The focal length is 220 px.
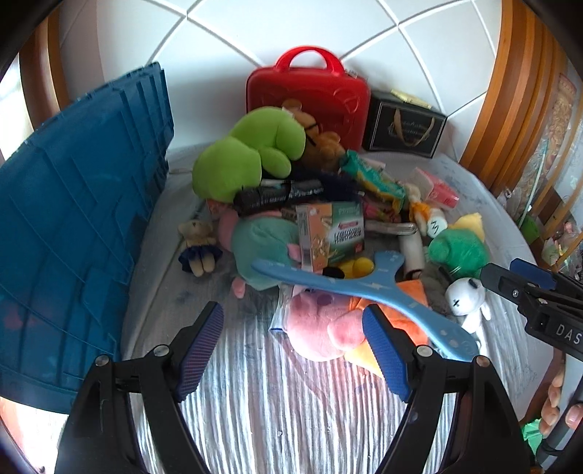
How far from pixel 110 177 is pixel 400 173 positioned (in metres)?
0.64

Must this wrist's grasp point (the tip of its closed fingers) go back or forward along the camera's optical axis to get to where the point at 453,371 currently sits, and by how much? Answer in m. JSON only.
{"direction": "back", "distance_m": 0.070}

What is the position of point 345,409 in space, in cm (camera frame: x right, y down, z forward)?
(7.1, 21.2, 22.8)

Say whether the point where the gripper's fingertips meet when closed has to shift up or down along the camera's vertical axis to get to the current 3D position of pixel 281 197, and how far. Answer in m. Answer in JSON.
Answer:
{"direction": "up", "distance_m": 0.105}

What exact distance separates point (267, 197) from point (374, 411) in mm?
332

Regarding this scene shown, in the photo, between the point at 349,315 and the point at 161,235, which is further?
the point at 161,235

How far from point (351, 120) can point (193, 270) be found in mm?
461

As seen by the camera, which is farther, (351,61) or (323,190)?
(351,61)

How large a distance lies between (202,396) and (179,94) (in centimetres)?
71.5

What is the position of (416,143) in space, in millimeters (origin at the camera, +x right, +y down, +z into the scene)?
(397, -327, 575)

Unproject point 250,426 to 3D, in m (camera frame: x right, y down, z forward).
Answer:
(-0.052, 0.227, 0.212)

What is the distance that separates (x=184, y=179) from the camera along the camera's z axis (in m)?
0.49

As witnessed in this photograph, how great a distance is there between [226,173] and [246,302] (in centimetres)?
18.5

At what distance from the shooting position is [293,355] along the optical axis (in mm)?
275

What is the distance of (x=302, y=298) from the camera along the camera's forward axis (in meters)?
0.25

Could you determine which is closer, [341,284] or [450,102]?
[341,284]

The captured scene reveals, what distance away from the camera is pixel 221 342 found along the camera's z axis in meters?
0.28

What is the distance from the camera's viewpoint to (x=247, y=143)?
313 millimetres

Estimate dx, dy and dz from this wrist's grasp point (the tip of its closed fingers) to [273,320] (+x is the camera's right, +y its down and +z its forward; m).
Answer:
(-0.024, 0.069, 0.170)

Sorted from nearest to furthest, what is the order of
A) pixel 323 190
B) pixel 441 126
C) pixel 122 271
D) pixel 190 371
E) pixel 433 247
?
pixel 190 371, pixel 122 271, pixel 433 247, pixel 323 190, pixel 441 126

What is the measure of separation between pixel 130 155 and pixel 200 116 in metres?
0.40

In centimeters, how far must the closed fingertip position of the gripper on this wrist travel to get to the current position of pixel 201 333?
5.9

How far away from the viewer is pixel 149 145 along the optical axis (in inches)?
11.87

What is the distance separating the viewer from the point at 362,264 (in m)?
0.30

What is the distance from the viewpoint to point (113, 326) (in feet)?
0.72

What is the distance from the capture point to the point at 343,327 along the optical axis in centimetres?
21.3

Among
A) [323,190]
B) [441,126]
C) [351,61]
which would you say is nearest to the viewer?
[323,190]
